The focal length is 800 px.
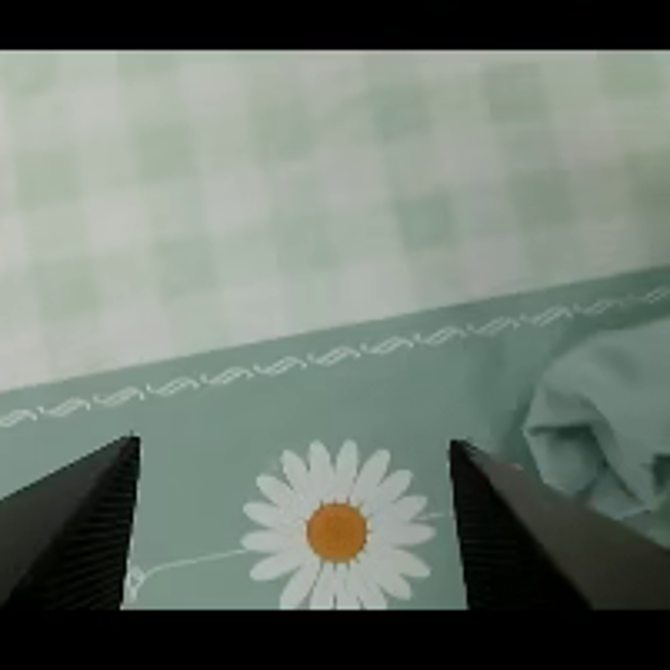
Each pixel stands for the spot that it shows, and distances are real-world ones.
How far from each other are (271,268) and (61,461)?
180 millimetres

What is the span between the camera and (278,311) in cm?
51.1

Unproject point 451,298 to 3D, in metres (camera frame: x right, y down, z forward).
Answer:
(0.074, -0.023, 0.516)

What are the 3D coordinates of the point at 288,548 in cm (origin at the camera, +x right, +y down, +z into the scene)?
(-2.9, 13.3, 49.7)

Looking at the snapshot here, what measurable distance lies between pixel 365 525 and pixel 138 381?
169 millimetres

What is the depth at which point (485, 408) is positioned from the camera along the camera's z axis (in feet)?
1.671

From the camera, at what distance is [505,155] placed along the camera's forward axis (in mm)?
526

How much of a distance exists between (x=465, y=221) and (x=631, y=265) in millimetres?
110

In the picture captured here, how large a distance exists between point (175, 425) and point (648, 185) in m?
0.341

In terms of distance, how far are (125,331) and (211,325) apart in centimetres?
5.5

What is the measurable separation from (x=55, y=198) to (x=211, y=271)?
113mm

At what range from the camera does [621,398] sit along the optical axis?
1.684 ft

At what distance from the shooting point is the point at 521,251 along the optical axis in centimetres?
52.0

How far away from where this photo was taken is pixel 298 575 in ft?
1.627

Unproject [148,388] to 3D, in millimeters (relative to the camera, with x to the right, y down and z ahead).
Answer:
(-118, 34, 503)

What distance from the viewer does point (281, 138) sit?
1.719ft

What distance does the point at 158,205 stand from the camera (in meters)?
0.516

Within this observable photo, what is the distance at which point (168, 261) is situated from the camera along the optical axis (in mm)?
512
